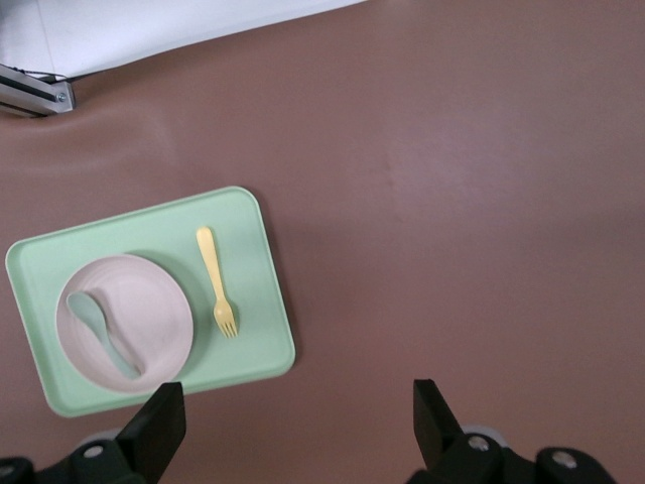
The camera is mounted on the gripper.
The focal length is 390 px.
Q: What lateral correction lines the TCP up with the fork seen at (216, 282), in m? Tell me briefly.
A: 0.136 m to the left, more or less.
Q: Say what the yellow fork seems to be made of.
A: Plastic
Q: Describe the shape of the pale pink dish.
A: Round
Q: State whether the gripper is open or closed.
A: Open
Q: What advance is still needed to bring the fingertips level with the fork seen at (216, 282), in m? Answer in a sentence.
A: That'd be 0.375 m.
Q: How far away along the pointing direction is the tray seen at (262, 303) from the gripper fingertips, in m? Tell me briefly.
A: Still 0.372 m.
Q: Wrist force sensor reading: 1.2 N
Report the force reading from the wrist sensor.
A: 1.2 N
